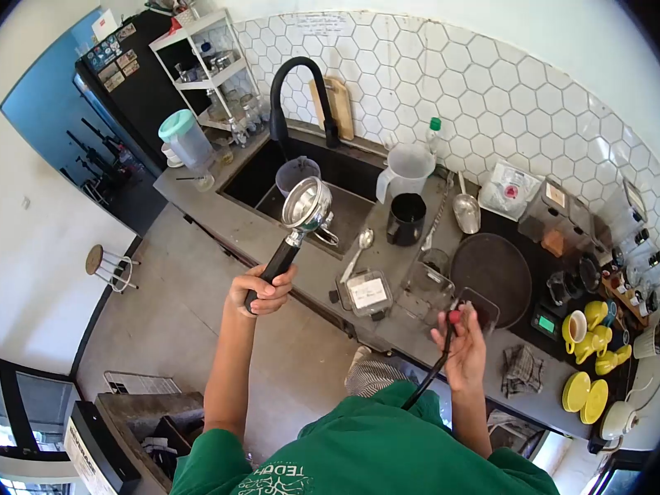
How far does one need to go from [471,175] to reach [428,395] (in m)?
0.679

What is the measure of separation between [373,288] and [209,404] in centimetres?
46.6

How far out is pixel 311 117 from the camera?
37.28 inches

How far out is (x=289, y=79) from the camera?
2.623 feet

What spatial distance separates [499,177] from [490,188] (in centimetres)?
5.6

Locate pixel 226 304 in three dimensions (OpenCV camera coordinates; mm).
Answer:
(-161, 90, 367)

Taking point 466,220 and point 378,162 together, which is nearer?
point 466,220

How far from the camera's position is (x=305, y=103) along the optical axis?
2.907 feet

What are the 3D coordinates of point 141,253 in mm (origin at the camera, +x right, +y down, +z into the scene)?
(-1735, 44, 1859)

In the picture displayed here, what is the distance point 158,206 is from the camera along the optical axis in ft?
7.553

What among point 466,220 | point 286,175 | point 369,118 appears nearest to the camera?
point 466,220

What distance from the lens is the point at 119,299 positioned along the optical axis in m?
1.684

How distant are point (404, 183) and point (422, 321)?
376 mm

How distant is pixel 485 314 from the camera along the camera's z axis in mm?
465

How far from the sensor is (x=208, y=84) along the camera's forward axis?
74.4 centimetres

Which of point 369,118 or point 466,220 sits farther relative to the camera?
point 369,118

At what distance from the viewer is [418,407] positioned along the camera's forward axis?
41.7 centimetres

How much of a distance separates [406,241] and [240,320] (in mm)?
501

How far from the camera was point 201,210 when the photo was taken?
0.940 metres

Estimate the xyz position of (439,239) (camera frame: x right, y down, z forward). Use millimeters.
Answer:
(317, -24, 684)

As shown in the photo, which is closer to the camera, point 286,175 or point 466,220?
point 466,220

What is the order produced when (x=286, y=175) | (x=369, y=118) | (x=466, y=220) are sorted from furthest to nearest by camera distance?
(x=286, y=175) > (x=369, y=118) > (x=466, y=220)

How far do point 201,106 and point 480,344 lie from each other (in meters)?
1.401
